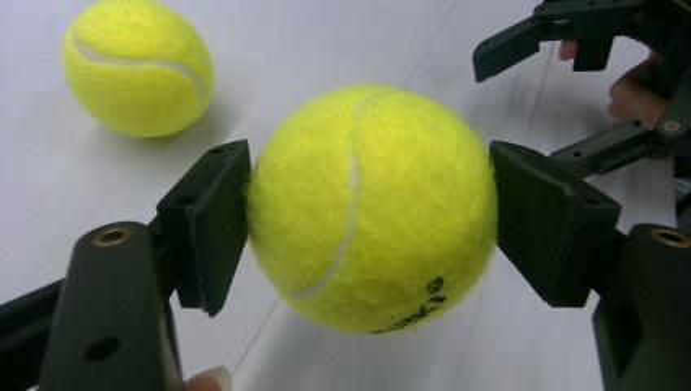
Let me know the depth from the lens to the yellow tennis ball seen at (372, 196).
It's about 3in away.
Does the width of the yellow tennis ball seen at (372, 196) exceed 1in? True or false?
True.
